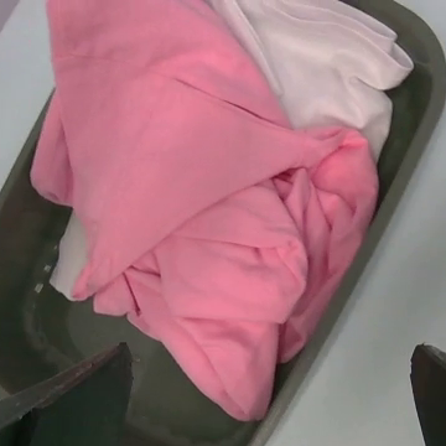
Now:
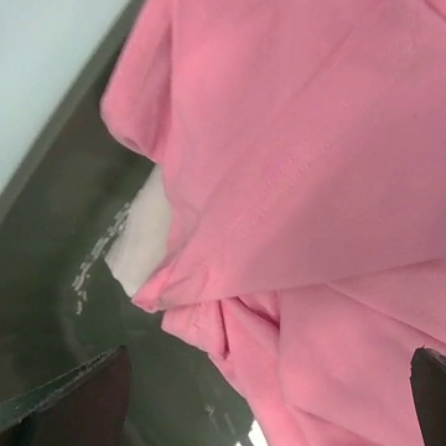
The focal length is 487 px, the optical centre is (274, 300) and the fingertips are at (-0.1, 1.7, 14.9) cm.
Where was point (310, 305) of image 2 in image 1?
[172, 251]
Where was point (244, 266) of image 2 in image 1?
[129, 241]
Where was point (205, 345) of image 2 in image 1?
[123, 309]
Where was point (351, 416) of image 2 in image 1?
[211, 308]
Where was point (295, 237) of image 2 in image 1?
[152, 213]
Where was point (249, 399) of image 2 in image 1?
[161, 338]
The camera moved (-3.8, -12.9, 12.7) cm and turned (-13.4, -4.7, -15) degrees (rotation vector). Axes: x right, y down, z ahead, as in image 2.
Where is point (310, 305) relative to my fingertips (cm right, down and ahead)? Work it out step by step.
In image 1: (172, 251)
Lens distortion: small
With the camera's turn undone = (172, 251) rotated by (13.4, 4.7, 15) degrees = (240, 112)
Shift in y = 112 - 305 = -193 px
Pixels from centre = 112 - 300 = -188 px
Depth = (focal length * move down - pixels from centre * move ahead) / shift = (487 * (-12.9) - (-188) * 12.7) / (-193) = (-6282.3 - (-2387.6)) / (-193) = -3894.7 / (-193) = 20.2 cm
Right of the camera = (x - centre x) * depth / focal length = (310 - 274) * 20.2 / 487 = 1.5 cm
Down from the camera = (y - centre y) * depth / focal length = (305 - 300) * 20.2 / 487 = 0.2 cm
From the fingertips = (right, down, depth) - fingertips = (1.5, 0.2, 20.2) - (-0.1, 1.7, 14.9) = (1.6, -1.5, 5.3) cm
Between the fingers? no
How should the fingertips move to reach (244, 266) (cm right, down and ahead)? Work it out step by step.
In image 1: (129, 241)
Lens distortion: small
With the camera's turn undone = (129, 241) rotated by (13.4, 4.7, 15) degrees = (199, 90)
Shift in y = 90 - 266 = -176 px
Pixels from centre = 90 - 300 = -210 px
Depth = (focal length * move down - pixels from centre * move ahead) / shift = (487 * (-12.9) - (-210) * 12.7) / (-176) = (-6282.3 - (-2667)) / (-176) = -3615.3 / (-176) = 20.5 cm
Right of the camera = (x - centre x) * depth / focal length = (244 - 274) * 20.5 / 487 = -1.3 cm
Down from the camera = (y - centre y) * depth / focal length = (266 - 300) * 20.5 / 487 = -1.4 cm
From the fingertips = (right, down, depth) - fingertips = (-1.3, -1.4, 20.5) - (-0.1, 1.7, 14.9) = (-1.2, -3.1, 5.6) cm
Between the fingers? no
